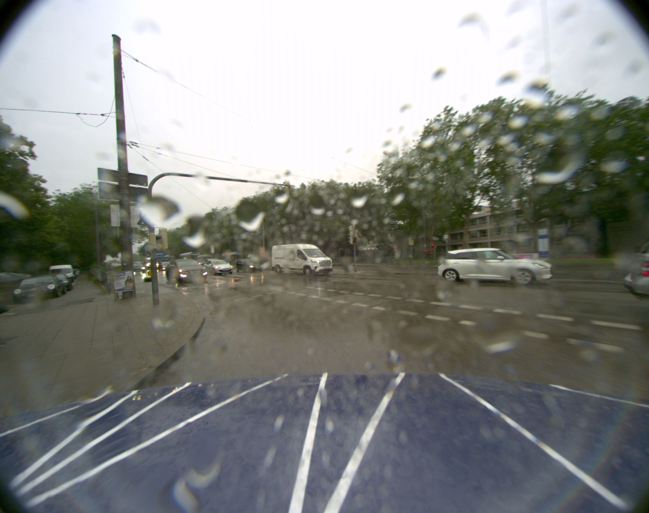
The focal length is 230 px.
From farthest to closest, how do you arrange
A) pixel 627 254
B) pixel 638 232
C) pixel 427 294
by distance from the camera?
1. pixel 638 232
2. pixel 427 294
3. pixel 627 254

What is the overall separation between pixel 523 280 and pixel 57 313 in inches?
701

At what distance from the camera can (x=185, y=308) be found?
866cm

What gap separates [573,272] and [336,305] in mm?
5631

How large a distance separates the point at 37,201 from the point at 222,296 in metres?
25.9

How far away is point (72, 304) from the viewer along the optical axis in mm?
10859

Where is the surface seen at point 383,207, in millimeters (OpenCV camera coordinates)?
(16591, -14934, 65903)

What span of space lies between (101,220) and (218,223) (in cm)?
3106

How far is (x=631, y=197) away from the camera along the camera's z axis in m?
28.2

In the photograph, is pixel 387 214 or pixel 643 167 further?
pixel 387 214

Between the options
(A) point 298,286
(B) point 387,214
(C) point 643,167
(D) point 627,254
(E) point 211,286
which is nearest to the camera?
(D) point 627,254

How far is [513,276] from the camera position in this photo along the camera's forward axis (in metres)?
8.82

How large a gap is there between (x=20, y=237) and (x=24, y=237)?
69 centimetres

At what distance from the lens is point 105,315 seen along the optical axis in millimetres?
7811

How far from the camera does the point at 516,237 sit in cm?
4823

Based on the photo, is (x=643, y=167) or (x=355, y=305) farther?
(x=643, y=167)

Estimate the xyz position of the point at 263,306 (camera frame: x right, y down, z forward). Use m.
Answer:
(-2.19, 1.66, 8.03)

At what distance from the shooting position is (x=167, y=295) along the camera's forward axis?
1137cm

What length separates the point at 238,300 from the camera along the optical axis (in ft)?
30.1

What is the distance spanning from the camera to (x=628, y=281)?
13.7ft

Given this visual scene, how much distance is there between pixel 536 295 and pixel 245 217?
66.2 meters

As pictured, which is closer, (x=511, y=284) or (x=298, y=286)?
(x=511, y=284)

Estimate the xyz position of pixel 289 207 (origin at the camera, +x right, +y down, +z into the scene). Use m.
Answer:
(-8.56, -11.91, 53.08)
